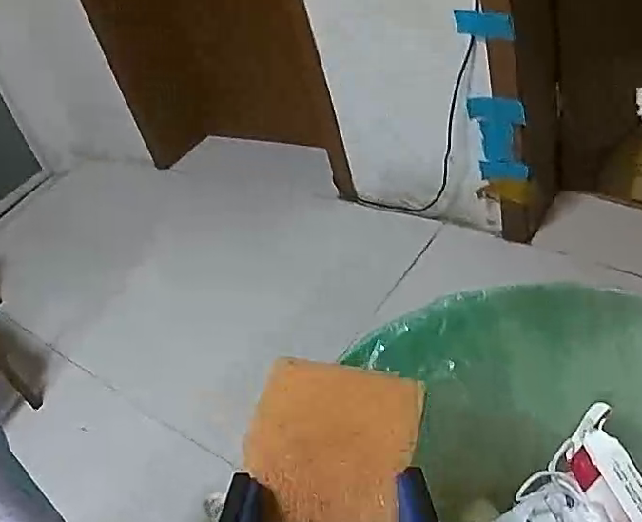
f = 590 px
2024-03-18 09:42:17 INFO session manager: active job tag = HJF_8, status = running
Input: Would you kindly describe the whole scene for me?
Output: A gripper holds an orange, sponge-like block beside a round green container lined with shiny plastic, with some white items inside. Behind it is a pale tiled floor, a white wall with a black cable, and brown doorways, one with blue tape on its frame.
Input: How much distance separates the camera from the surface at (44, 94) (feet)?
Output: 7.4 ft
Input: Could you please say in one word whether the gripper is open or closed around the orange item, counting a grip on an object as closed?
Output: Closed
Input: Of the two, the surface at (499, 193) and the orange sponge at (335, 456), which is closest to the camera?
Output: the orange sponge at (335, 456)
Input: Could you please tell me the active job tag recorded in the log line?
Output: HJF_8
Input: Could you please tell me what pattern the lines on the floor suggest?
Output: The thin dark lines suggest large pale floor tiles.
